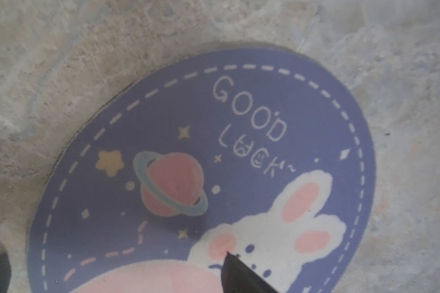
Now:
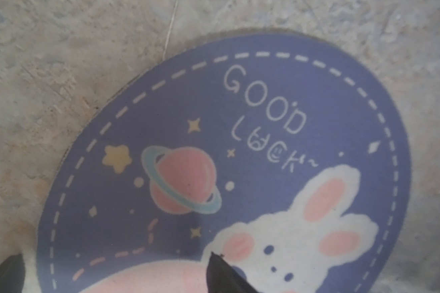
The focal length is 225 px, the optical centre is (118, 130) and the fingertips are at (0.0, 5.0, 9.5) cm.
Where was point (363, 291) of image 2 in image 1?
[331, 284]
